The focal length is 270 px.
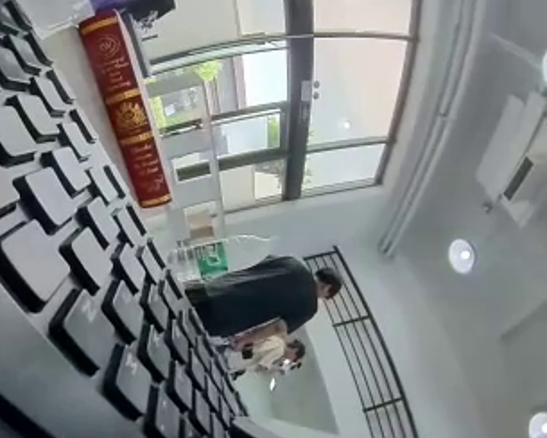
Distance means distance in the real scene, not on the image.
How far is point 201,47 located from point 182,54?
0.772 feet

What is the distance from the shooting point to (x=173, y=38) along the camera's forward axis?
8.958ft

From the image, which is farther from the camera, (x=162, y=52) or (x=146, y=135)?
(x=162, y=52)

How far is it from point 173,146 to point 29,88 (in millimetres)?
1368

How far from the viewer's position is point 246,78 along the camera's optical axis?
135.43 inches

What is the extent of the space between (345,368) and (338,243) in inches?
91.79

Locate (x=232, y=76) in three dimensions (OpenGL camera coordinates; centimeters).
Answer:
(-40.1, 177.0, -335.5)

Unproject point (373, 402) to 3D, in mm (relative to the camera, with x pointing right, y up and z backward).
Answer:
(1636, -2458, -3517)

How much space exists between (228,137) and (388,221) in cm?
345.0

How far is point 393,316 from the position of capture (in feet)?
14.660

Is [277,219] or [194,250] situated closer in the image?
[194,250]

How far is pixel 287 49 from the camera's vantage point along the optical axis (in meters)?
3.374

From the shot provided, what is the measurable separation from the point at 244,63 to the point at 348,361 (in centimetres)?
424.6

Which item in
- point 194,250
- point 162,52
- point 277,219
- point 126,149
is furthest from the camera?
point 277,219

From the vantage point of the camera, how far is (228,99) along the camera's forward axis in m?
3.526

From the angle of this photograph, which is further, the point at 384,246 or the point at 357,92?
the point at 384,246

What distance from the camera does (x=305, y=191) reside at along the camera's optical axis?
16.311ft

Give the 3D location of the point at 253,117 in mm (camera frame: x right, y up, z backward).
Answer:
(-212, 1370, -3807)

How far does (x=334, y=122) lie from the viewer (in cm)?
428.1

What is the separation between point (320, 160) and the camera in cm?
463.5

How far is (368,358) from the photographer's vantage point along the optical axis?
13.071ft

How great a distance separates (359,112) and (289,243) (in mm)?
2338

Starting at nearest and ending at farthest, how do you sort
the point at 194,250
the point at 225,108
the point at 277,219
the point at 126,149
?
the point at 126,149 < the point at 194,250 < the point at 225,108 < the point at 277,219
